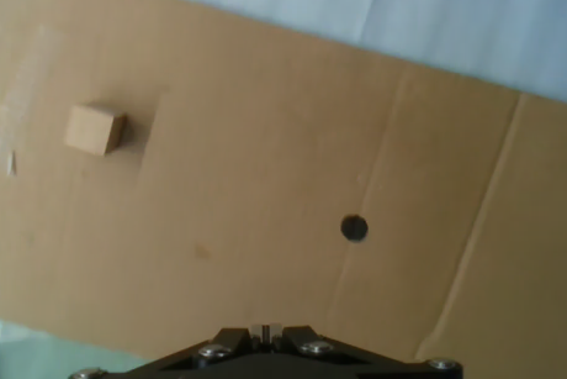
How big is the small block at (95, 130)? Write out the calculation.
Physical size ≈ 3.6 cm
Edge pixels: (68, 123), (120, 137)
Size in pixels = sqrt((120 - 68)^2 + (137 - 123)^2) = 54 px
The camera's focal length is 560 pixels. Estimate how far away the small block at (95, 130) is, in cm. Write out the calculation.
Depth = focal length * physical size / size in pixels = 560 * 3.6 / 54 = 37.3 cm
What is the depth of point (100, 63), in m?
0.406
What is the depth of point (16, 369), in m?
0.465
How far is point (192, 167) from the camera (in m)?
0.419
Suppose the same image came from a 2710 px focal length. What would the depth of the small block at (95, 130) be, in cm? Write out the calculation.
Depth = focal length * physical size / size in pixels = 2710 * 3.6 / 54 = 180.7 cm
